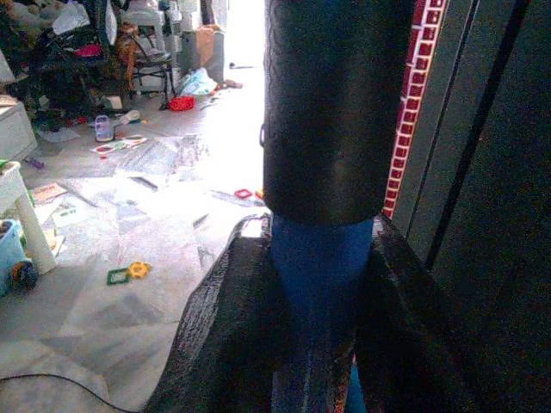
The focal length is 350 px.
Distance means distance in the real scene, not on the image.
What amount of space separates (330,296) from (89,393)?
3.304 ft

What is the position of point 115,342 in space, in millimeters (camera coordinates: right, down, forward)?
(-442, 383, 957)

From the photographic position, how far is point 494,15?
47.1cm

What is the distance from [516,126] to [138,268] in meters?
1.128

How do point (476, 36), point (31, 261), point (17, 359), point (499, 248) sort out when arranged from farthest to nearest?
point (31, 261), point (17, 359), point (499, 248), point (476, 36)

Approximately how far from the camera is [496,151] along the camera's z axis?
1.813 ft

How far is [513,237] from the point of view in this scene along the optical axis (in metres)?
0.583

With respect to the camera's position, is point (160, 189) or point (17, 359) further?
point (160, 189)

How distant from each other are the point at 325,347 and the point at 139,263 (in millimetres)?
1259

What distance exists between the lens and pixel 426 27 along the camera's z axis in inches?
18.47

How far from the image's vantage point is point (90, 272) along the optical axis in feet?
3.852

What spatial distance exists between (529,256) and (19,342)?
3.983ft

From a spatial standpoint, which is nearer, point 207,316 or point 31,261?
point 207,316

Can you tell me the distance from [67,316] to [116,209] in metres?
0.561

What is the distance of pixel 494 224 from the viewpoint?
59.3 cm

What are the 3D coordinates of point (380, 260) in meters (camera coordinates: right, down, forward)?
(0.021, 0.011, 0.071)

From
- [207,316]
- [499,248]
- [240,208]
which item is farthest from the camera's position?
[240,208]

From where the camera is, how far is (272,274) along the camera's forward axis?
67 mm

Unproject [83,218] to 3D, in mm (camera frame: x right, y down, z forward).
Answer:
(-792, 58, 1425)

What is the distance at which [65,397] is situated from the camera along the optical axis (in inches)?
32.98

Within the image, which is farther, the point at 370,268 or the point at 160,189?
the point at 160,189

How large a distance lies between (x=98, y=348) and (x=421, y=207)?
895mm

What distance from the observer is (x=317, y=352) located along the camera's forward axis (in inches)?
2.83
